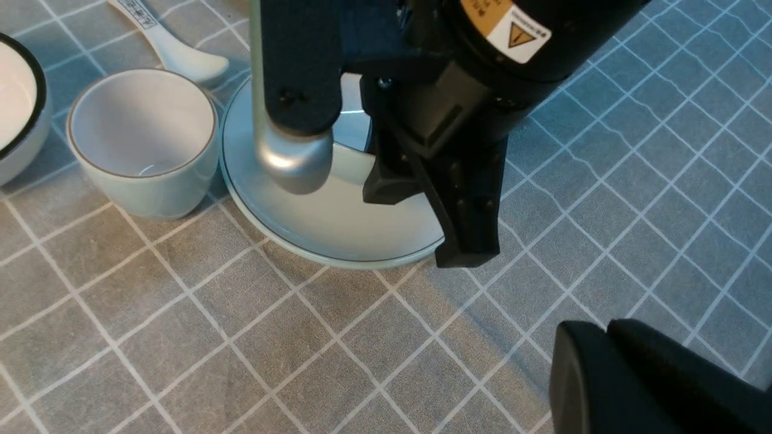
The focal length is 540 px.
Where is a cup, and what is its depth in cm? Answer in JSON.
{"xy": [143, 137], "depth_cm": 33.1}
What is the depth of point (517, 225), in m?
0.390
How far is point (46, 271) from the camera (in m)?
0.315
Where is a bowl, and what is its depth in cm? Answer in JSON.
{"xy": [25, 101], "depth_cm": 31.5}
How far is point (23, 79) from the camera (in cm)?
31.7
